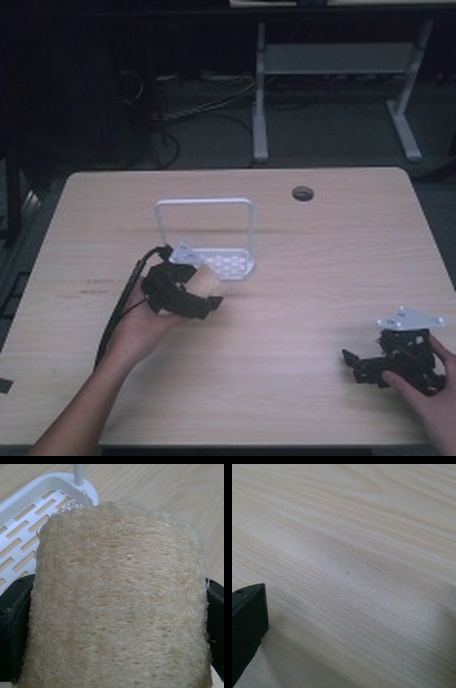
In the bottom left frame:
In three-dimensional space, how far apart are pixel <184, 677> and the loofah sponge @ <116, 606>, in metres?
0.027 metres
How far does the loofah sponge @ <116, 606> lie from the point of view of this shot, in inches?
2.5 inches
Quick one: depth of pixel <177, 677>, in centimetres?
6.3 centimetres
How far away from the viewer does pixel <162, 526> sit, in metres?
0.073 metres
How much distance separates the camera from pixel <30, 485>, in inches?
7.3 inches
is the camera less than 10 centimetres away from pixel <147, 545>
yes
